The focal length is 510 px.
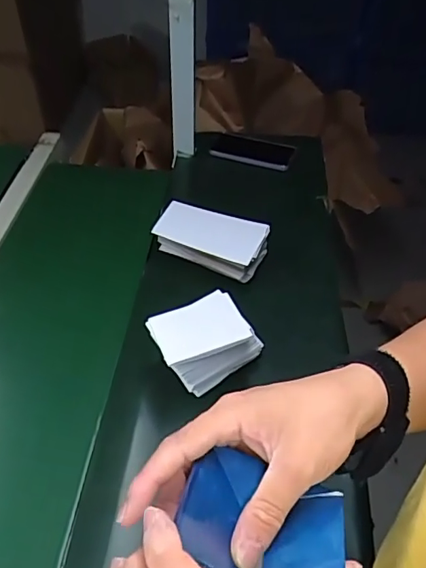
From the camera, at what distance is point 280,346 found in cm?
69.3

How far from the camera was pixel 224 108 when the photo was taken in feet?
4.258

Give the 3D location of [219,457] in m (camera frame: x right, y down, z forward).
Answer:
(0.004, 0.096, 0.278)

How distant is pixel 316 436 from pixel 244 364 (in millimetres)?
400

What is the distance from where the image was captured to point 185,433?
259mm

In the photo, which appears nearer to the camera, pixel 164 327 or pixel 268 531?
pixel 268 531

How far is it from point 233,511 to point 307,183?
2.754 feet

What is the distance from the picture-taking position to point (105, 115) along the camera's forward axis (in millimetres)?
1472

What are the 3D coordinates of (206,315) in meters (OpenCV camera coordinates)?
(-0.008, 0.039, 0.617)

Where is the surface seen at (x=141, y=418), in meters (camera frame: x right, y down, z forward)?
(-0.086, 0.162, 0.603)

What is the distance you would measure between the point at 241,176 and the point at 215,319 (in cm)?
47.3

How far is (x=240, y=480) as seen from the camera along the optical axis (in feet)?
0.907

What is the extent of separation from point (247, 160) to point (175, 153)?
138mm

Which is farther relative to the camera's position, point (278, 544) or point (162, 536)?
point (278, 544)

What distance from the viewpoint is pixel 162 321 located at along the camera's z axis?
23.83 inches

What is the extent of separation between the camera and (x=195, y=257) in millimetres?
767

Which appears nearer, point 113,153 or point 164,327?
point 164,327

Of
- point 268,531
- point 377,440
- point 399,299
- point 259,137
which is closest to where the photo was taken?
point 268,531

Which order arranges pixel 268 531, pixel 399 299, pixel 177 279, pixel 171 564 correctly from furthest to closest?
pixel 399 299, pixel 177 279, pixel 268 531, pixel 171 564

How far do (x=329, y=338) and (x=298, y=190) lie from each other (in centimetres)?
40.6

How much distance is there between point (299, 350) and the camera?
0.698 meters

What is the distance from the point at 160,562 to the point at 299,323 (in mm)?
611

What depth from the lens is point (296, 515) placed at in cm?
26.8
